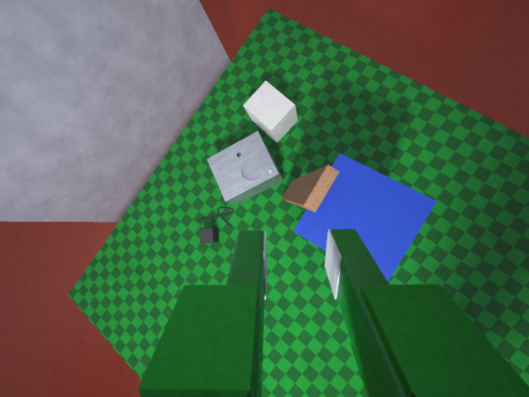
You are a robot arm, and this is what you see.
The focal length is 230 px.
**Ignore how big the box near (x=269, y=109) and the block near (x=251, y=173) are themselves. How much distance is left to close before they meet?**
1.6 cm

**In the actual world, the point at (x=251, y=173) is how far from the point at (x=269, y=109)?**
11.9 cm

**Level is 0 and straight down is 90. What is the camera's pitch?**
76°

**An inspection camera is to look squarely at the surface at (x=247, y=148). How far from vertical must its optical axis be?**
0°

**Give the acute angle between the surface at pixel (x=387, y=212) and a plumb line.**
90°

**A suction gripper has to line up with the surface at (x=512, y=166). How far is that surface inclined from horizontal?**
0°

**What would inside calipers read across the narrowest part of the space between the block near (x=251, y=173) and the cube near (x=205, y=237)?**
6.2 cm

